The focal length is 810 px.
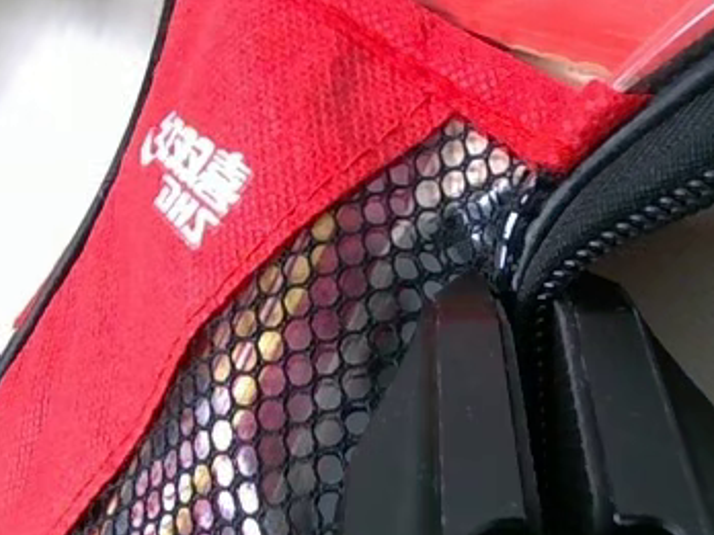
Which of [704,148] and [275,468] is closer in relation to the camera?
[704,148]

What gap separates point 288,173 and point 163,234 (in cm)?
3.0

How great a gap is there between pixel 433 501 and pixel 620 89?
0.164 ft

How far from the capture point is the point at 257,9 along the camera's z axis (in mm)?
119

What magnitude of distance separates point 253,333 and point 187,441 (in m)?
0.02

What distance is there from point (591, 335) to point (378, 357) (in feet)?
0.10

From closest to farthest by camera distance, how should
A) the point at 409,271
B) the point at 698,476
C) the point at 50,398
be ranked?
the point at 698,476, the point at 409,271, the point at 50,398

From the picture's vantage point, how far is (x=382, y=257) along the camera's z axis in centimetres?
9.8

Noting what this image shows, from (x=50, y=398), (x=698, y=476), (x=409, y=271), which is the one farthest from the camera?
(x=50, y=398)

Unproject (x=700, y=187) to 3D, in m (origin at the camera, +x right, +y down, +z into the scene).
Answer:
(0.033, -0.008, 0.073)

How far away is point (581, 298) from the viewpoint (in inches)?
3.02

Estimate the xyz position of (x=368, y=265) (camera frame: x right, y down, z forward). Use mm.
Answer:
(2, 0, 99)

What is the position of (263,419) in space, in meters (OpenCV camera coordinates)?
(-0.011, 0.019, 0.104)

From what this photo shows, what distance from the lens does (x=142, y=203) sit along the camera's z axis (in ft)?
0.45

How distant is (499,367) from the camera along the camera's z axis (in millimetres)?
70

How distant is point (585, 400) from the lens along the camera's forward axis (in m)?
0.07

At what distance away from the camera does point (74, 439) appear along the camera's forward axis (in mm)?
140

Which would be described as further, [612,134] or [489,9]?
[489,9]

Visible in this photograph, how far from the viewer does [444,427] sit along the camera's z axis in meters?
0.07

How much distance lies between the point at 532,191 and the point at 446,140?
0.051ft

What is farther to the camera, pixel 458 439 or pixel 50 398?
pixel 50 398

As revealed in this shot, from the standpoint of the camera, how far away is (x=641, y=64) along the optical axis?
8.8 centimetres
